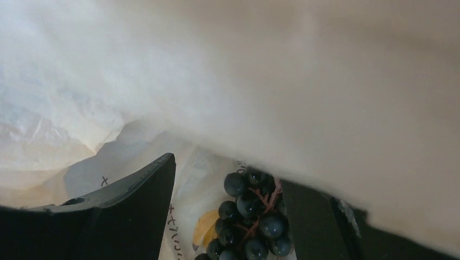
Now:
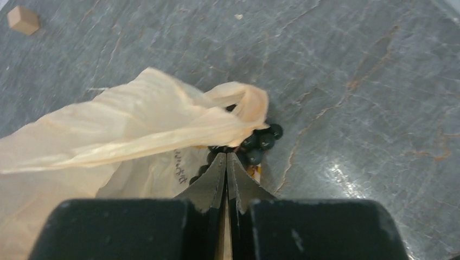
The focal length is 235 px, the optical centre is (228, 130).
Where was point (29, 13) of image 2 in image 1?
out of view
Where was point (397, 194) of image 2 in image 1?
out of view
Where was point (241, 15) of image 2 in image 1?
out of view
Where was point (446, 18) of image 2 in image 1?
out of view
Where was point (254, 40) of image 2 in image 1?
out of view
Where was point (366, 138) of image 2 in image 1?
out of view
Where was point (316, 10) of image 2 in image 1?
out of view
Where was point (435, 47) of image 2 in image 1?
out of view
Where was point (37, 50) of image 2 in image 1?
out of view
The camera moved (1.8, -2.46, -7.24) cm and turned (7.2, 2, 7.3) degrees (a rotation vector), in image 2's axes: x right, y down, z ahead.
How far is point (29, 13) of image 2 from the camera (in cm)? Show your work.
Match in image 1: out of view, so can't triangulate
Depth by eye: about 41.2 cm
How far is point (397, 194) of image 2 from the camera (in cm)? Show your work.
Match in image 1: out of view, so can't triangulate
Depth by eye: about 22.2 cm
